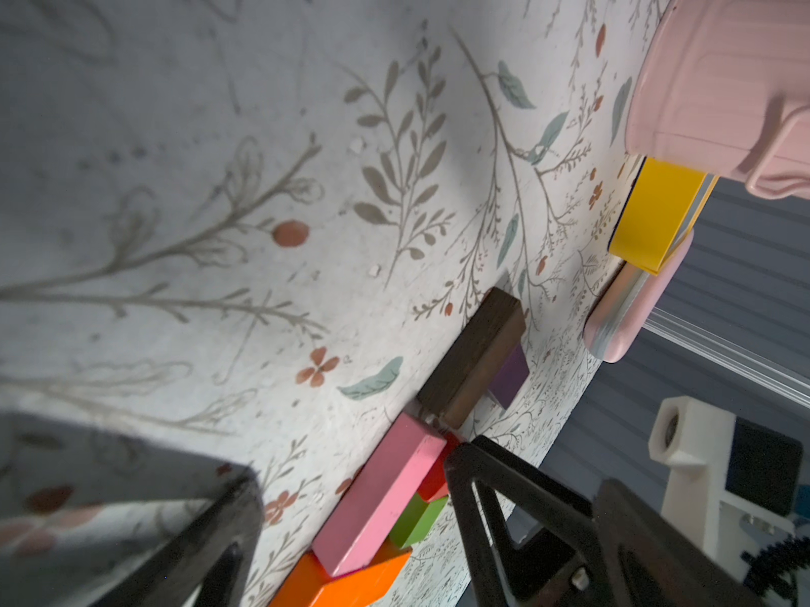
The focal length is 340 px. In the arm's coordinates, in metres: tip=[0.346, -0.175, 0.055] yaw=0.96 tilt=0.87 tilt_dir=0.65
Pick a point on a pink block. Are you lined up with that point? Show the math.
Pink block: at (351, 536)
Going straight down, the gripper lands at: (345, 413)
Offset right in the image ≈ -0.017 m
Offset up in the image ≈ -0.049 m
Image right, in the arm's axes = (cos(yaw), sin(yaw)) = (cos(0.96), sin(0.96)) = (0.574, 0.819)
Image up, in the arm's axes = (-sin(yaw), cos(yaw)) = (-0.819, 0.574)
Move = offset right * image right + offset up * image up = -0.017 * (0.574, 0.819) + (-0.049) * (-0.819, 0.574) = (0.030, -0.042) m
Goal = tip + move = (0.346, -0.175) + (0.030, -0.042) = (0.376, -0.217) m
Length of the move = sqrt(0.030^2 + (-0.042)^2) = 0.052 m
Lined up (within 0.02 m)? 0.052 >= 0.02, so no
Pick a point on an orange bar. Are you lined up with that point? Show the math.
Orange bar: at (311, 589)
Going straight down, the gripper lands at: (345, 413)
Offset right in the image ≈ -0.036 m
Offset up in the image ≈ -0.058 m
Image right, in the arm's axes = (cos(yaw), sin(yaw)) = (cos(0.96), sin(0.96)) = (0.574, 0.819)
Image up, in the arm's axes = (-sin(yaw), cos(yaw)) = (-0.819, 0.574)
Move = offset right * image right + offset up * image up = -0.036 * (0.574, 0.819) + (-0.058) * (-0.819, 0.574) = (0.027, -0.063) m
Goal = tip + move = (0.346, -0.175) + (0.027, -0.063) = (0.373, -0.238) m
Length of the move = sqrt(0.027^2 + (-0.063)^2) = 0.069 m
Lined up (within 0.02 m)? 0.069 >= 0.02, so no
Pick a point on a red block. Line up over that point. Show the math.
Red block: at (432, 489)
Going straight down, the gripper lands at: (345, 413)
Offset right in the image ≈ 0.021 m
Offset up in the image ≈ -0.065 m
Image right, in the arm's axes = (cos(yaw), sin(yaw)) = (cos(0.96), sin(0.96)) = (0.574, 0.819)
Image up, in the arm's axes = (-sin(yaw), cos(yaw)) = (-0.819, 0.574)
Move = offset right * image right + offset up * image up = 0.021 * (0.574, 0.819) + (-0.065) * (-0.819, 0.574) = (0.065, -0.020) m
Goal = tip + move = (0.346, -0.175) + (0.065, -0.020) = (0.411, -0.195) m
Length of the move = sqrt(0.065^2 + (-0.020)^2) = 0.068 m
Lined up before the move (within 0.02 m)? 0.068 >= 0.02, so no
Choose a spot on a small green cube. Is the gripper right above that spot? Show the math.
Small green cube: at (418, 517)
Going straight down, the gripper lands at: (345, 413)
Offset right in the image ≈ 0.016 m
Offset up in the image ≈ -0.095 m
Image right, in the arm's axes = (cos(yaw), sin(yaw)) = (cos(0.96), sin(0.96)) = (0.574, 0.819)
Image up, in the arm's axes = (-sin(yaw), cos(yaw)) = (-0.819, 0.574)
Move = offset right * image right + offset up * image up = 0.016 * (0.574, 0.819) + (-0.095) * (-0.819, 0.574) = (0.087, -0.041) m
Goal = tip + move = (0.346, -0.175) + (0.087, -0.041) = (0.433, -0.216) m
Length of the move = sqrt(0.087^2 + (-0.041)^2) = 0.096 m
Lined up (within 0.02 m)? 0.096 >= 0.02, so no
